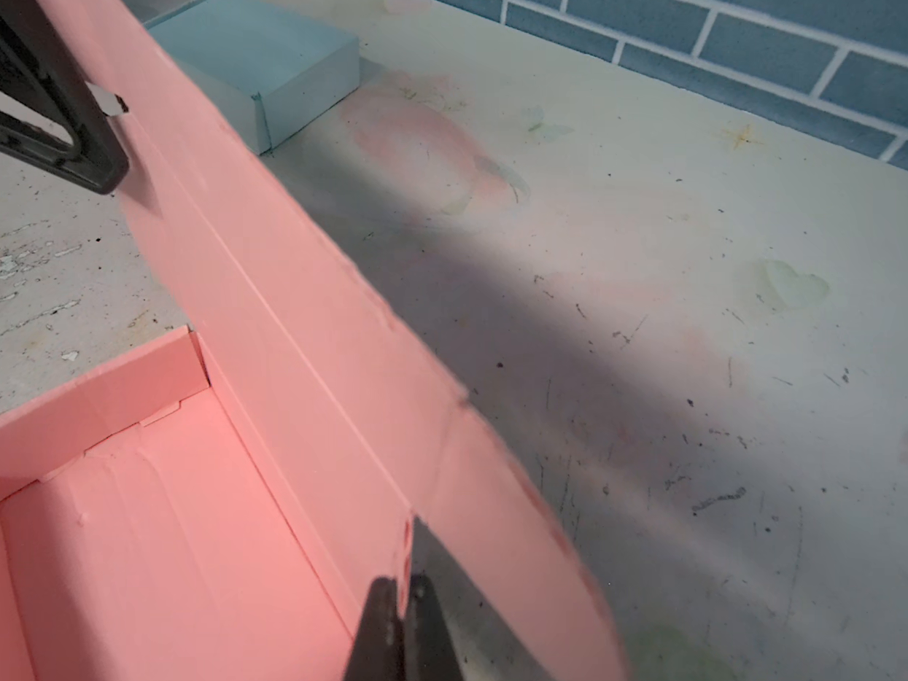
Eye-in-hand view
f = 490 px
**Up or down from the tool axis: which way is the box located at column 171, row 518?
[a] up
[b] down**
[b]

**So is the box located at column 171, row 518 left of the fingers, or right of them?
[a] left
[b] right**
[a]

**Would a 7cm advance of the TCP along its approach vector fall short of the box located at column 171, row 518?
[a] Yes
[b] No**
[a]

